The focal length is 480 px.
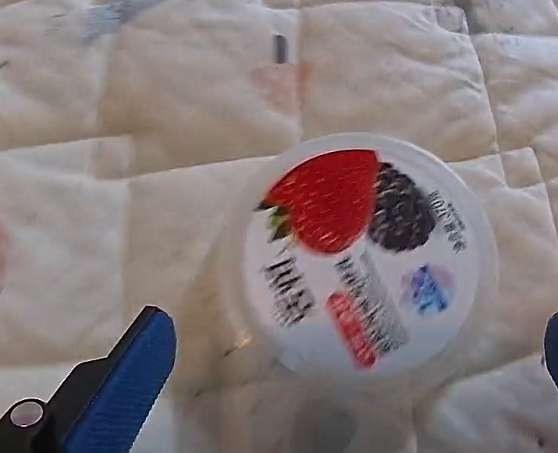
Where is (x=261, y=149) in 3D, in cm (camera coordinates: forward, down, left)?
(17.1, -2.7, 0.6)

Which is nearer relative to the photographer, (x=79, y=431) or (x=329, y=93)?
(x=79, y=431)

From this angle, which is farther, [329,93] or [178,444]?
[329,93]

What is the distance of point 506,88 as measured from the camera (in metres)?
0.182

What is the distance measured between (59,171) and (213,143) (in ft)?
0.193

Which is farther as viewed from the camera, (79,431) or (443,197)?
(443,197)

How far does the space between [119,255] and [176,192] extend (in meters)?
0.030

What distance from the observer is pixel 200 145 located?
0.557 ft

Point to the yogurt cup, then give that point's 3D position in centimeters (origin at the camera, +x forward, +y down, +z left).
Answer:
(358,253), at (14.5, 0.8, -2.4)

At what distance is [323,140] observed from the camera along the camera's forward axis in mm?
160

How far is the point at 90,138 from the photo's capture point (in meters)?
0.167

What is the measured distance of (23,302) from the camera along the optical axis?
147 mm

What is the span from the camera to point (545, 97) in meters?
0.180

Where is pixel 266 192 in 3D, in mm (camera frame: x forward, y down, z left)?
(153, -11, 4)

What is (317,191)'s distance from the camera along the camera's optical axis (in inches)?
6.00

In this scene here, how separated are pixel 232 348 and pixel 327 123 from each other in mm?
87

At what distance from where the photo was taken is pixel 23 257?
0.152m

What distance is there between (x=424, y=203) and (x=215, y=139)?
3.01 inches
